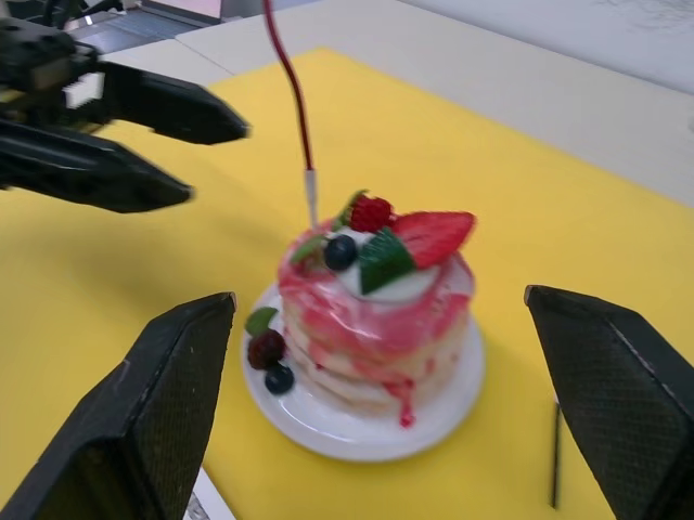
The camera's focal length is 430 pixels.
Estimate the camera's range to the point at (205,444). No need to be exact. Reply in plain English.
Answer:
The point at (205,444) is at a depth of 0.08 meters.
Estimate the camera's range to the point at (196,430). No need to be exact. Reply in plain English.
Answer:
The point at (196,430) is at a depth of 0.08 meters.
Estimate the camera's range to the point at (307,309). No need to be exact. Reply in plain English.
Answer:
The point at (307,309) is at a depth of 0.18 meters.
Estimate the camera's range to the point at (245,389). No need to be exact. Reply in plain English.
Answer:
The point at (245,389) is at a depth of 0.22 meters.
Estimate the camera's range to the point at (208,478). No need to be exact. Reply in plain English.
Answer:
The point at (208,478) is at a depth of 0.18 meters.
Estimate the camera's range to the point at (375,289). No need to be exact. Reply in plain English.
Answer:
The point at (375,289) is at a depth of 0.17 meters.
